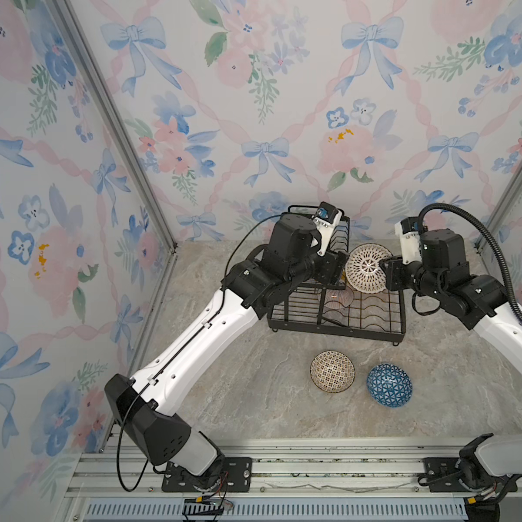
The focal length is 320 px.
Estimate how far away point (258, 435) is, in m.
0.81
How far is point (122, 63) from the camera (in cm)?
79.9
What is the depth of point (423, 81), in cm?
84.5
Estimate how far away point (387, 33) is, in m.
0.77
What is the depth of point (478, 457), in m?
0.64
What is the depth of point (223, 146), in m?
0.97
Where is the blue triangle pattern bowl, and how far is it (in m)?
(389, 384), 0.883 m
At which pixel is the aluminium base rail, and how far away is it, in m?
(259, 482), 0.747 m
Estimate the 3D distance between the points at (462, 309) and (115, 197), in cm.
93.4
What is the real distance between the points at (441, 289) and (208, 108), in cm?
77.5
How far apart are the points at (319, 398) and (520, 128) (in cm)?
94.9
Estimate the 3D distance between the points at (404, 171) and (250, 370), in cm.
77.5
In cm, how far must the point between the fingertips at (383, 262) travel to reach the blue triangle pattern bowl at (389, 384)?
35.2
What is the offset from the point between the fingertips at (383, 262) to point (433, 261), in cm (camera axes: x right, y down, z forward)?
4.2, 0.8, -19.9
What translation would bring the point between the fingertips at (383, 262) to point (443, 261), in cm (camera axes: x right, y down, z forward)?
5.2, 0.9, -21.4
